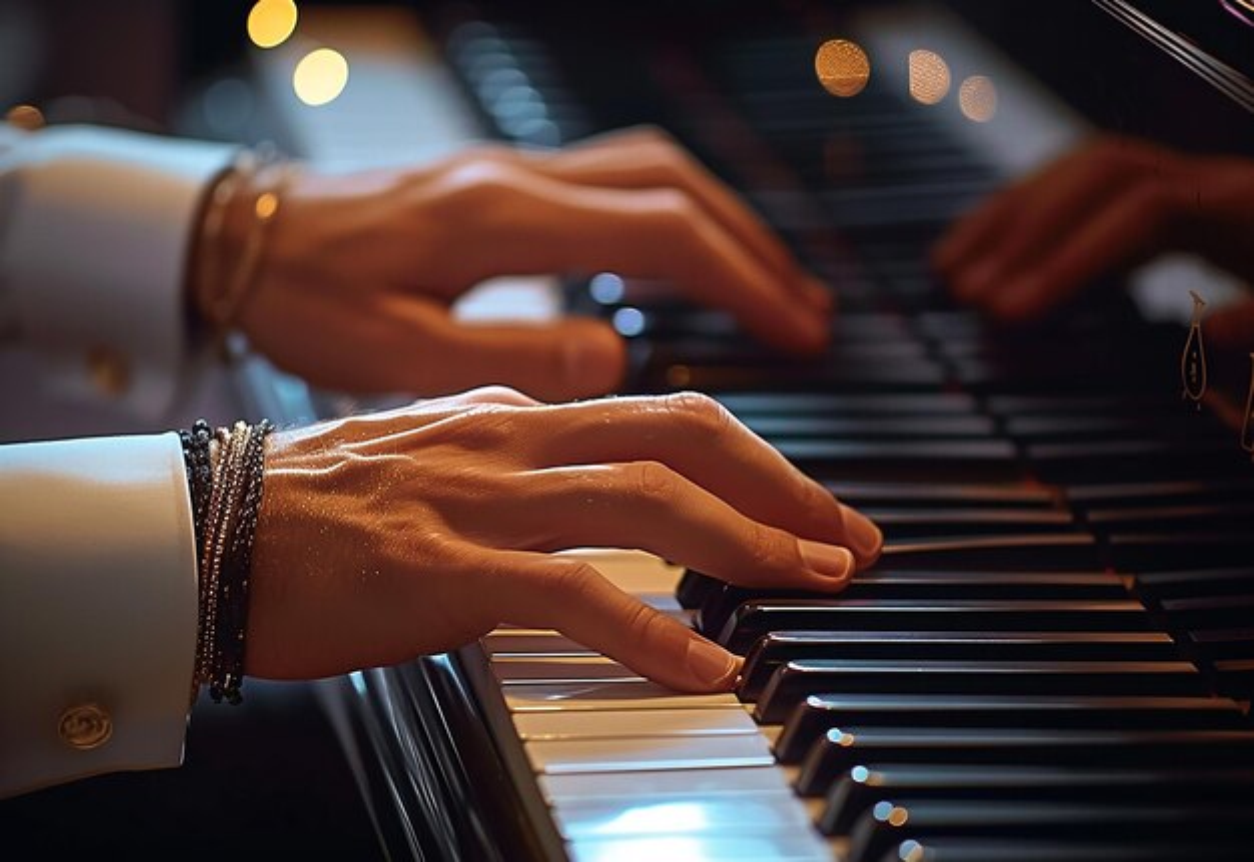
(1) The black piano key at (996, 714) length? In inches, please.
Solution: 3.7
(2) Could you tell me how long the beaded bracelet at (225, 546) is in the real world? In inches, please.
Solution: 2.4
(3) Depth estimate for the black piano key at (996, 714), please. In inches, please.
Solution: 22.7
(4) Kindly provide the distance between the white piano key at (648, 754) and the black piano key at (996, 714). In inches, please.
Solution: 2.8
